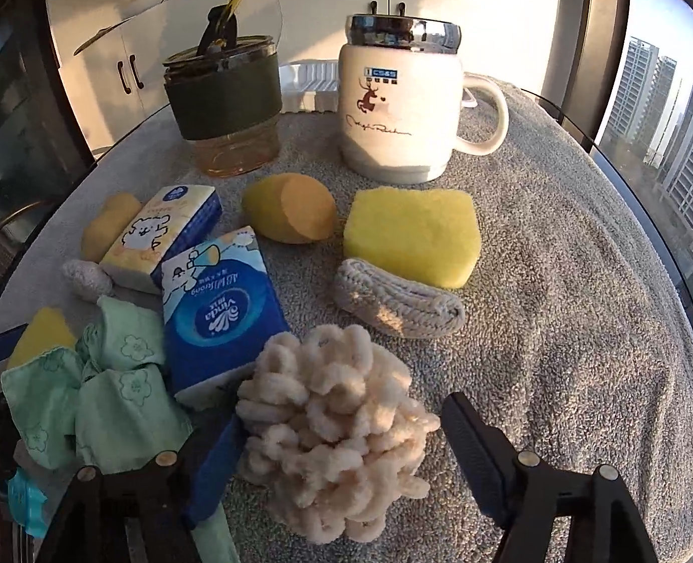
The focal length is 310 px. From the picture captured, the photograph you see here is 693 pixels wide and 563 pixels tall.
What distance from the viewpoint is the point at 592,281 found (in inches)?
6.01

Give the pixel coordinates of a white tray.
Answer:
[310, 87]

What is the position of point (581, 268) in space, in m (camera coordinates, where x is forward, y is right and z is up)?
(0.160, 0.154, 0.014)

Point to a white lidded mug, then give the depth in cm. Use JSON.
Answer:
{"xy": [398, 114], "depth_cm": 17.1}

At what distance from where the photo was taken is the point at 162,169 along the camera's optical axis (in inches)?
10.08

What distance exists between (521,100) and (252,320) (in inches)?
21.96

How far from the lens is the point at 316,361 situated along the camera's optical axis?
0.087 metres

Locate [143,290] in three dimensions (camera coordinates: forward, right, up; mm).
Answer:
(151, -117, -2)

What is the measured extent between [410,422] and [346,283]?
0.202 ft

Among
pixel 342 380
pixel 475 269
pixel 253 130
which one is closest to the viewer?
pixel 342 380

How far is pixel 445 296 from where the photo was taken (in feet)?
0.391

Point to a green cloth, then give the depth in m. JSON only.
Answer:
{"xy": [94, 395], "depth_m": 0.082}

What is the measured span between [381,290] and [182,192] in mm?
145

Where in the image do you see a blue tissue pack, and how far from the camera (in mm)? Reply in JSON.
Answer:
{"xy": [222, 310], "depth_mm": 115}

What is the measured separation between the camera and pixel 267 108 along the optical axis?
0.651 ft

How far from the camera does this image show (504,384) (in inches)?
4.61

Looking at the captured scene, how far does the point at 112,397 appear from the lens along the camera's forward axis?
0.083 metres

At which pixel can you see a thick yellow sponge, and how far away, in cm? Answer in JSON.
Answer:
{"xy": [413, 237], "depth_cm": 13.9}

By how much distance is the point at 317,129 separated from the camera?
0.277 meters

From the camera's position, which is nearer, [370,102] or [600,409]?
[600,409]

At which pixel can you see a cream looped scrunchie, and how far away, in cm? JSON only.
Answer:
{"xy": [335, 420], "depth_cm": 8.0}

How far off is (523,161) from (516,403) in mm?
238

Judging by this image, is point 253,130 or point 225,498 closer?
point 225,498
